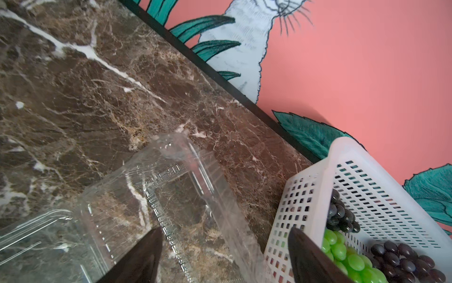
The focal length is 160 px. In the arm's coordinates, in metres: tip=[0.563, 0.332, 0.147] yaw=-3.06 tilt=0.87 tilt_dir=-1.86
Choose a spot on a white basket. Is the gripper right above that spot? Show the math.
White basket: pixel (391, 217)
Where the gripper would land: (187, 219)
Error right in the picture: about 0.295 m
Error up in the picture: about 0.002 m
Picture right, in the arm's axes = (cos(yaw), sin(yaw)) = (cos(-3.06), sin(-3.06)) = (-0.997, -0.082)
Picture up, in the arm's axes = (-sin(yaw), cos(yaw)) = (0.082, -0.997)
Move = error right * picture right + error up * picture up = 0.295 * (-0.997, -0.082) + 0.002 * (0.082, -0.997) = (-0.294, -0.026) m
New position = tip + move = (0.563, 0.332) + (-0.294, -0.026) = (0.269, 0.306) m
Distance to move = sqrt((-0.294)^2 + (-0.026)^2) = 0.295 m
Lined up (within 0.02 m)? 0.295 >= 0.02, so no
